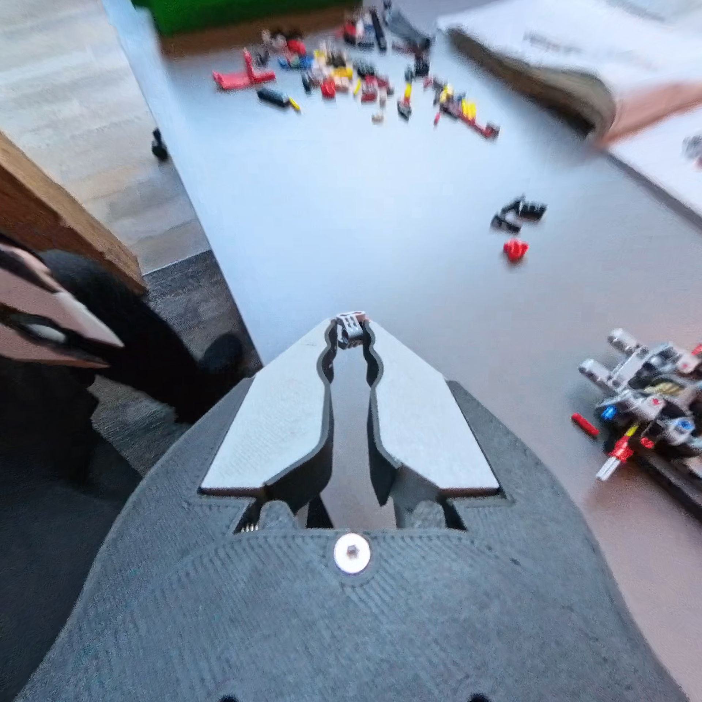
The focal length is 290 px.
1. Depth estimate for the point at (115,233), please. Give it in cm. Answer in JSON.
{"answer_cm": 115.0}
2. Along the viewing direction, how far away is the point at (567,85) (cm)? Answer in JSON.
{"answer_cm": 28.1}
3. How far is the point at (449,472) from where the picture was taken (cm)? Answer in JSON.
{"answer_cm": 6.8}
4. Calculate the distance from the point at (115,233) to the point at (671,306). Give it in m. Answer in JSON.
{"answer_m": 1.543}
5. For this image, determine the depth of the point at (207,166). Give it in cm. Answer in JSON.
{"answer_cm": 28.2}
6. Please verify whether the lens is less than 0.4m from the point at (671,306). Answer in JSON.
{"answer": true}
